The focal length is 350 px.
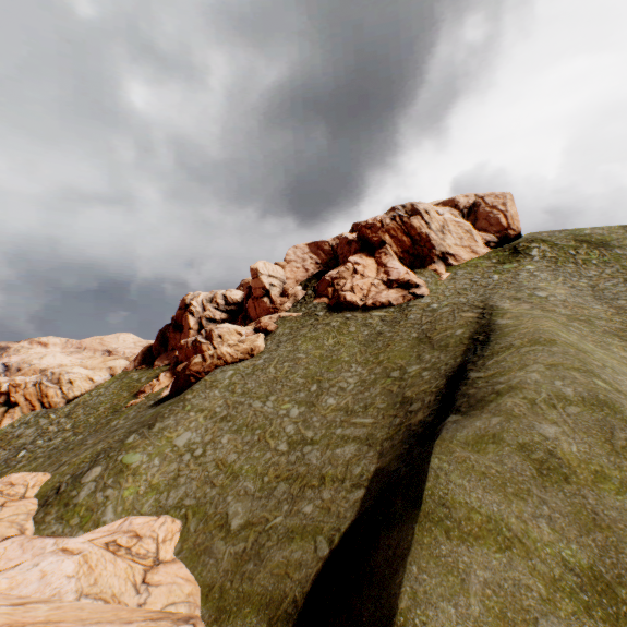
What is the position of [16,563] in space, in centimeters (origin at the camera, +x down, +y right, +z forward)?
(1040, -1234, 1485)

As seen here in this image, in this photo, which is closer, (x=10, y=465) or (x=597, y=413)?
(x=597, y=413)

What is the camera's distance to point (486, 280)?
41.0 metres

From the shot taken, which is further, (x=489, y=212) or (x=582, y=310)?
(x=489, y=212)

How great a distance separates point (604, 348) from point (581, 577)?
1777 centimetres

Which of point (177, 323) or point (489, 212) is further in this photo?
point (177, 323)

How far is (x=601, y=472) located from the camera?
35.1 ft

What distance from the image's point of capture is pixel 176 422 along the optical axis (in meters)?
29.5

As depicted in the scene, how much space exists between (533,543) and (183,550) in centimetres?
1702

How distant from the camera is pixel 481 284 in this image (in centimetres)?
4036

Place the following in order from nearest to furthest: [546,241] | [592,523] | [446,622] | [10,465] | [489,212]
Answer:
[446,622] < [592,523] < [10,465] < [546,241] < [489,212]

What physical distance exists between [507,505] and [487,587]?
248 cm

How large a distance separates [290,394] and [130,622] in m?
21.0

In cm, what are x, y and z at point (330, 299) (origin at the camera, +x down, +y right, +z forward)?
(-191, 238, 4718)

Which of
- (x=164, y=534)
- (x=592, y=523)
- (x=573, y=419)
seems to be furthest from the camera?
(x=164, y=534)

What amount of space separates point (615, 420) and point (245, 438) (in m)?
21.9

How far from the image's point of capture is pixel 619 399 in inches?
536

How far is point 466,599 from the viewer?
27.1 ft

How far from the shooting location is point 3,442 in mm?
48048

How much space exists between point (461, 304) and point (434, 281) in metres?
10.1

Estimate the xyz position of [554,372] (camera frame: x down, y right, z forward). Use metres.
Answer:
(2.72, 11.13, 15.81)

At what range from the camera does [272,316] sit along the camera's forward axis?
48.3 meters

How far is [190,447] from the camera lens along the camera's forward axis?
26.6m
